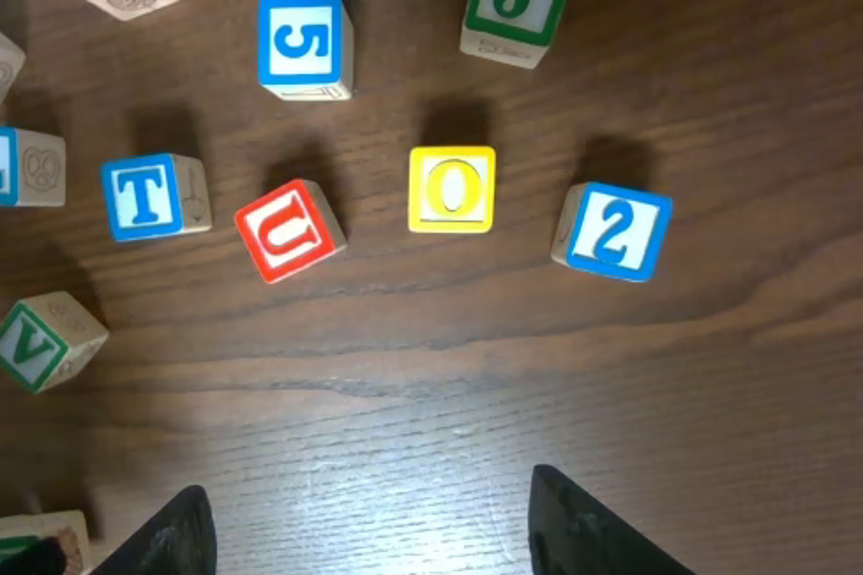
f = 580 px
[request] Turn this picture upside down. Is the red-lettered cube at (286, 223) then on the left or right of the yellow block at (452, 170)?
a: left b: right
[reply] b
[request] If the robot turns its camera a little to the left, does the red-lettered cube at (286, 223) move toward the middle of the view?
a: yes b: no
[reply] a
